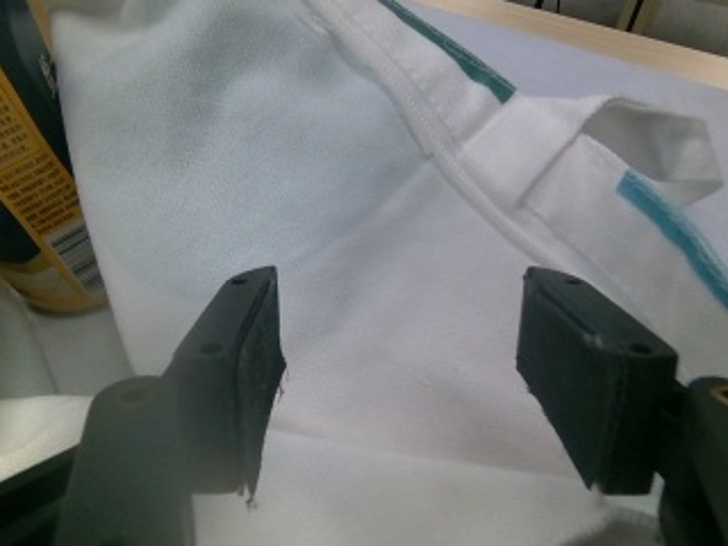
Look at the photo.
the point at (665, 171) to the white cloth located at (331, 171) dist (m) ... 0.106
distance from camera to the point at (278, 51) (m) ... 0.143
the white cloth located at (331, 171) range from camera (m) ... 0.143
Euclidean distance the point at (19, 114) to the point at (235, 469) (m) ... 0.128
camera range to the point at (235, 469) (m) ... 0.072
